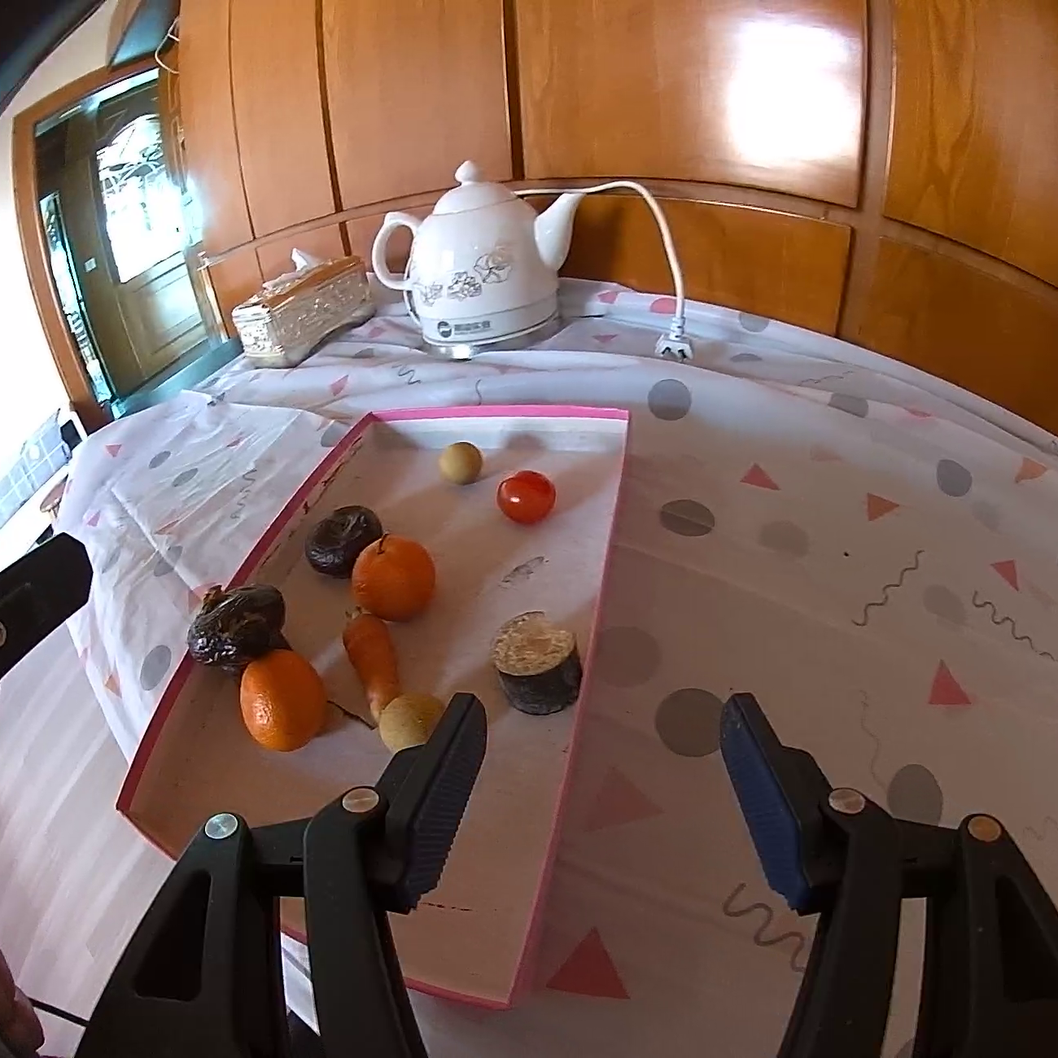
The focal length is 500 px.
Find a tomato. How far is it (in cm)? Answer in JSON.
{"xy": [526, 497], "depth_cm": 25.4}
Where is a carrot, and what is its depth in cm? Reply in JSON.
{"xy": [373, 656], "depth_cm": 19.3}
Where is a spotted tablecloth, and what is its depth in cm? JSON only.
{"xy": [938, 570], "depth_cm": 25.3}
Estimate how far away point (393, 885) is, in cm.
5.7
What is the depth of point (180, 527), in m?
0.292
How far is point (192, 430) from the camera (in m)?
0.421
